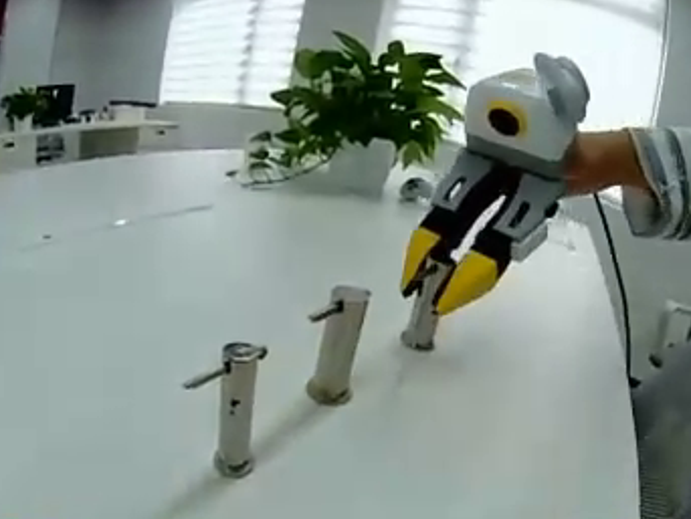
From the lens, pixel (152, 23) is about 3.788 m away.
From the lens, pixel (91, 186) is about 0.661 m away.
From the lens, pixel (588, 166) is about 0.283 m away.
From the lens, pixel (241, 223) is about 0.548 m away.
